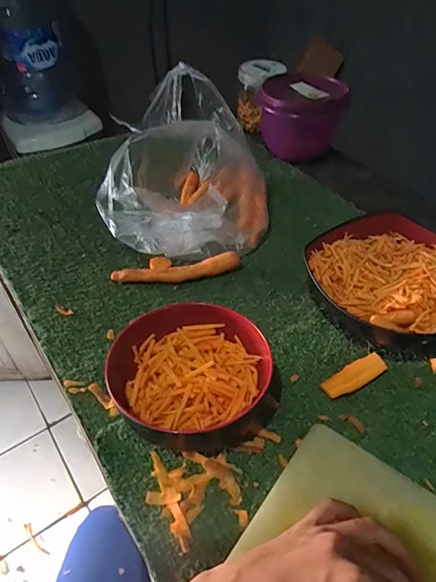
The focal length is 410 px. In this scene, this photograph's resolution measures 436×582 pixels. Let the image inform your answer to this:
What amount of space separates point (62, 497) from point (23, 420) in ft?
1.155

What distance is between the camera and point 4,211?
0.622m

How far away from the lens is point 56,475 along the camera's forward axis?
1360mm

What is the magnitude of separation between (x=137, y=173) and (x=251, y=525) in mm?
434

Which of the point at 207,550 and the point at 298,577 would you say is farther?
the point at 207,550

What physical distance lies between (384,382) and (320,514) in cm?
16.8

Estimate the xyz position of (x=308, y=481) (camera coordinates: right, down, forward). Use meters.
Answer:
(0.074, 0.156, 0.336)

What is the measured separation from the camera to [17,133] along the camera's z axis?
4.853 ft

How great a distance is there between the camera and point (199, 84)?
1.971 ft

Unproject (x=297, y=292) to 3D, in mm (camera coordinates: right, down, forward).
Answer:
(100, 1, 518)

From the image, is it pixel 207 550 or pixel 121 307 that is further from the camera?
pixel 121 307

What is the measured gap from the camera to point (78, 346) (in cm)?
44.7

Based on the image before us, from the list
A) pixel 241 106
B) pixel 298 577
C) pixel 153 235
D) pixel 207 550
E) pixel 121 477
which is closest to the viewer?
pixel 298 577

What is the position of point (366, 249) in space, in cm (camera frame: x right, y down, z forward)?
(18.2, -5.1, 50.4)

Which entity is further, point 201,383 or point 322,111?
point 322,111

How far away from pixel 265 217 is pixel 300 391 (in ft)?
0.915

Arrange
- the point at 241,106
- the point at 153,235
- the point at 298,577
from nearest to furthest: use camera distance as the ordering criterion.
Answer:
1. the point at 298,577
2. the point at 153,235
3. the point at 241,106

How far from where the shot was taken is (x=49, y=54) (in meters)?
1.078

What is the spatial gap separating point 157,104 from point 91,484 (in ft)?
3.962

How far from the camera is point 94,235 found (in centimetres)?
59.1

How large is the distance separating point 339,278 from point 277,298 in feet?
0.276

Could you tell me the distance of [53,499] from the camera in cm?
130.5

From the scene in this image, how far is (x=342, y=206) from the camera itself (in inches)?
25.62
